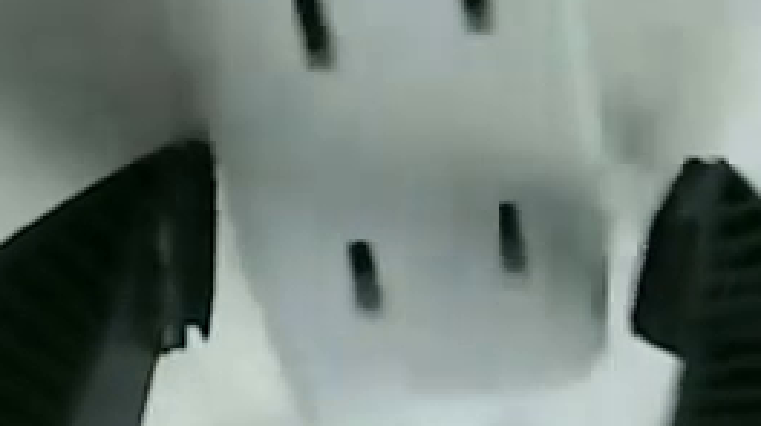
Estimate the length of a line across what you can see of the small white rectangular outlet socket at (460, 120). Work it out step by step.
Actual size ≈ 3.3 cm
Edge pixels: (220, 180), (595, 87)
Apparent size = √((595 - 220)² + (180 - 87)²) = 386 px
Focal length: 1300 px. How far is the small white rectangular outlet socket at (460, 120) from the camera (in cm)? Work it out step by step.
Distance = focal length · actual size / apparent size = 1300 · 3.3 / 386 = 11.1 cm
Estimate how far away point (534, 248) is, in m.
0.113
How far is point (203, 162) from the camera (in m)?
0.118
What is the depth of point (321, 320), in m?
0.114
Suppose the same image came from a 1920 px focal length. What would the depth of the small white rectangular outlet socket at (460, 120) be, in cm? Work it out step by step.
Distance = focal length · actual size / apparent size = 1920 · 3.3 / 386 = 16.4 cm
